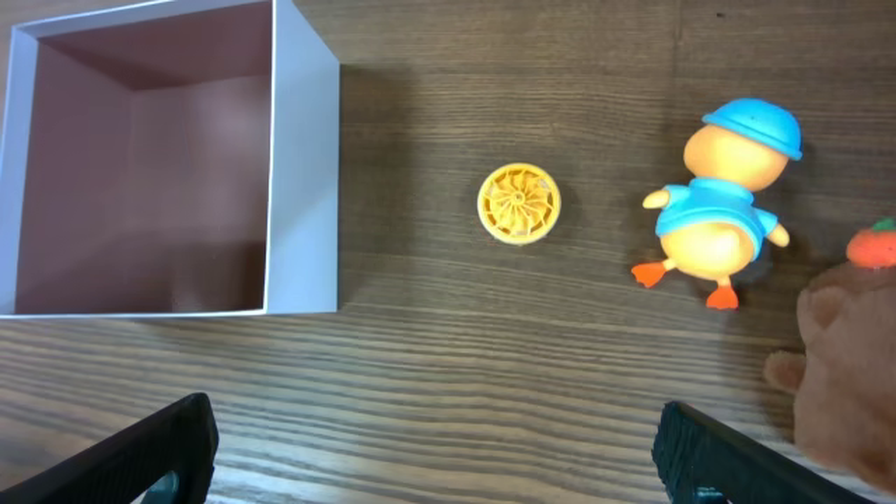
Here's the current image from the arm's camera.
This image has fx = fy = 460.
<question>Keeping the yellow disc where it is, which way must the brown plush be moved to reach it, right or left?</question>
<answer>left</answer>
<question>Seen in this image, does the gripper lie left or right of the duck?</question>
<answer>left</answer>
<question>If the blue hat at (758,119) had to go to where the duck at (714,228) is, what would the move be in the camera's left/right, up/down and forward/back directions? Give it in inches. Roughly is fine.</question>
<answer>1 inch to the left; 2 inches down; 0 inches back</answer>
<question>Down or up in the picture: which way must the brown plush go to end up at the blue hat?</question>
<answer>up</answer>
